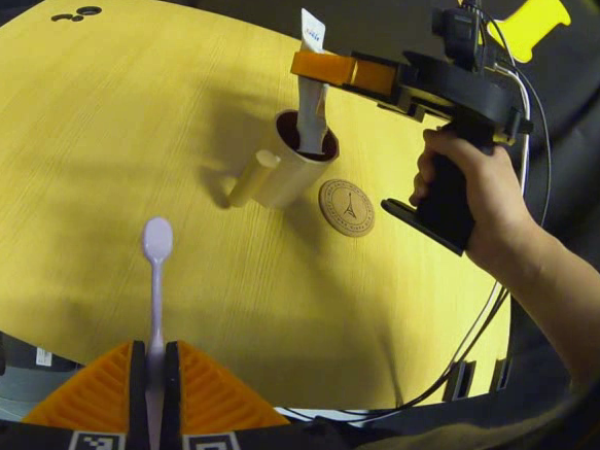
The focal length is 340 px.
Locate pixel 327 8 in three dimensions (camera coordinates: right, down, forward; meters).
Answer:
(0.114, -0.490, 0.559)

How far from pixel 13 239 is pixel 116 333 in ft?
0.48

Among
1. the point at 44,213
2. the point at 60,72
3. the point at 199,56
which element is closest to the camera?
the point at 44,213

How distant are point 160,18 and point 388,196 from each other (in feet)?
1.89

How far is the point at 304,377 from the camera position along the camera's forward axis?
0.32 meters

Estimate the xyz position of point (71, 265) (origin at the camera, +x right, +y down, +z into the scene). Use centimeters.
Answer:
(-20.5, 4.7, 24.7)

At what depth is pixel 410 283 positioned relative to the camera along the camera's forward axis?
0.46m

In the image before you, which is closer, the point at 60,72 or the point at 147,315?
the point at 147,315

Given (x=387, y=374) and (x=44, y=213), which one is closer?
(x=44, y=213)

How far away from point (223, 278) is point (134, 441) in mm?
266

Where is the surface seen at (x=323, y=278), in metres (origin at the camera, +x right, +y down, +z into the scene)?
(0.031, 0.070, 0.386)

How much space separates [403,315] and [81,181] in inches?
17.57

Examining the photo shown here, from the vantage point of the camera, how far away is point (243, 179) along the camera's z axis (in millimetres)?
318

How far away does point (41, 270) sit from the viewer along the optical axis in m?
0.23

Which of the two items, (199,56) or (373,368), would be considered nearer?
(373,368)

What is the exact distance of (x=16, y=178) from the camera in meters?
0.25

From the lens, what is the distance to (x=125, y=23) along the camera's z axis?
1.479 ft

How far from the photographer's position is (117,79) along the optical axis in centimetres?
37.7

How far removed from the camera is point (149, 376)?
0.11m

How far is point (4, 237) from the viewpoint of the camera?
0.22 m

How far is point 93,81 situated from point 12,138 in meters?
0.16

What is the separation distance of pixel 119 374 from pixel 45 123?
0.37 meters

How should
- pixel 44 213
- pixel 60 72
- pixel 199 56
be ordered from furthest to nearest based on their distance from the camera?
pixel 199 56, pixel 60 72, pixel 44 213
